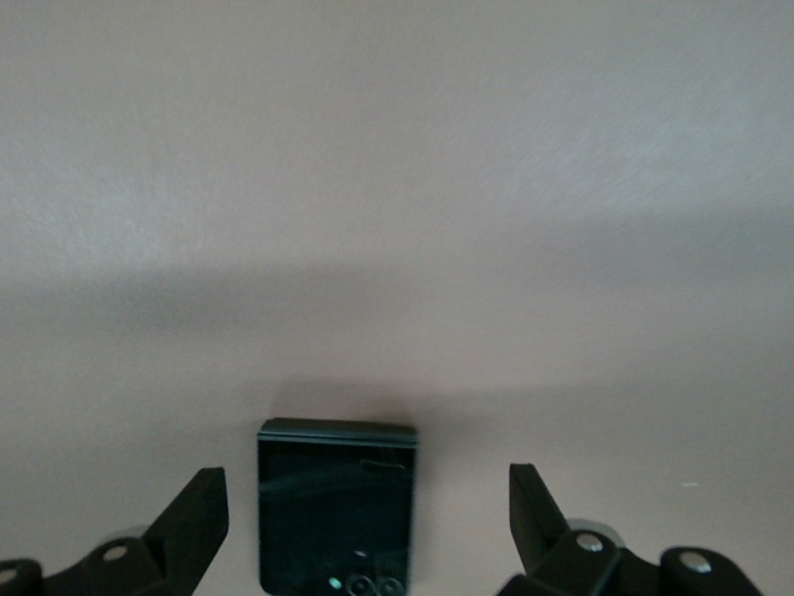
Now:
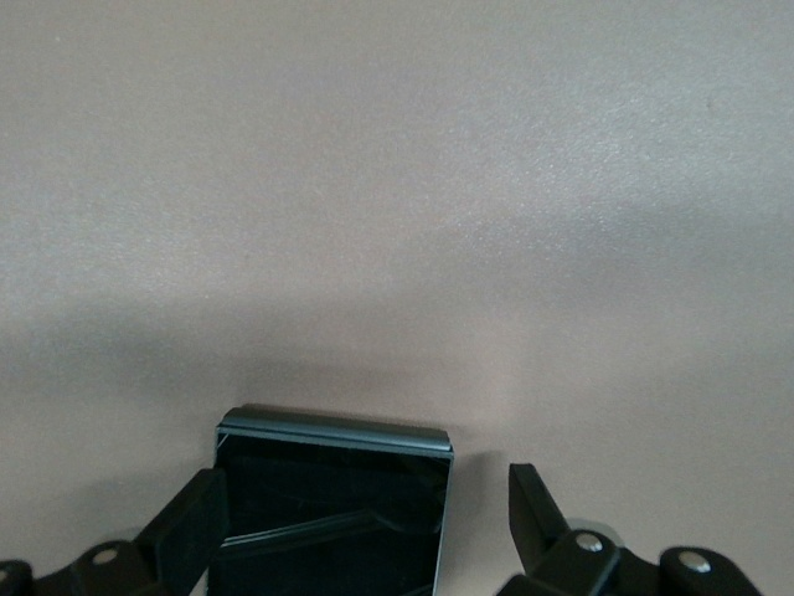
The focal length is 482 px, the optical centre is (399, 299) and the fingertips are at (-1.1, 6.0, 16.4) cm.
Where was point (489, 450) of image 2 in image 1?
[482, 437]
